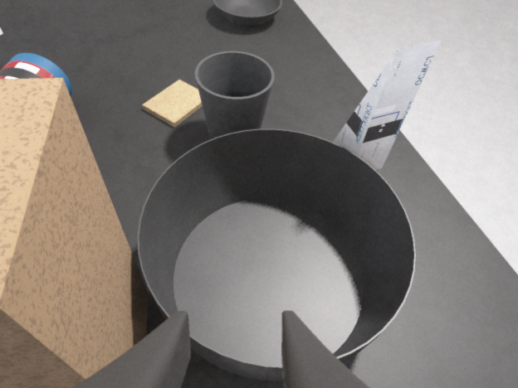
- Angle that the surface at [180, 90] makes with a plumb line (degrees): 90 deg
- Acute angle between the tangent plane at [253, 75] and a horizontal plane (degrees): 82 deg
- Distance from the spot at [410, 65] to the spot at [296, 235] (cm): 18.0 centimeters
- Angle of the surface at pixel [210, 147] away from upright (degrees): 1 deg
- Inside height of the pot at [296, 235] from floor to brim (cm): 8.3 centimeters
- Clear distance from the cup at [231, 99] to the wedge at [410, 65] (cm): 7.5 centimeters
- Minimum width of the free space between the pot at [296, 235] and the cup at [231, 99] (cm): 4.3 centimeters
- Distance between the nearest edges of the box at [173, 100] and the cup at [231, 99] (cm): 3.5 centimeters
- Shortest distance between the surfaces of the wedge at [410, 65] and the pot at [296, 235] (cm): 2.4 centimeters
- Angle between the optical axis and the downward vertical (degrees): 38 deg
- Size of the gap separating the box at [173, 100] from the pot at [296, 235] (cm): 12.6 centimeters
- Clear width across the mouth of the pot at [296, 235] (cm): 19.9 centimeters
